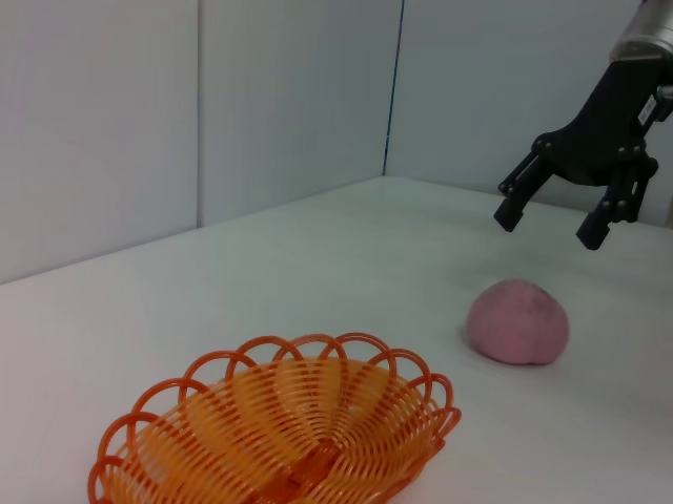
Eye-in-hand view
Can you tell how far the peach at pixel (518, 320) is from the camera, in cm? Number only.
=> 40.4
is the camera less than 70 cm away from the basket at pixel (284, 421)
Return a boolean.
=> True
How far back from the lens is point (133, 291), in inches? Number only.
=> 19.1
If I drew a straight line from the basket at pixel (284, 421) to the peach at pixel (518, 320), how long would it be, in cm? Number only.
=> 17.0
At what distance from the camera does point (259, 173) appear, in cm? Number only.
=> 69.1
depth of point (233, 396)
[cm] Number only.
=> 31.0
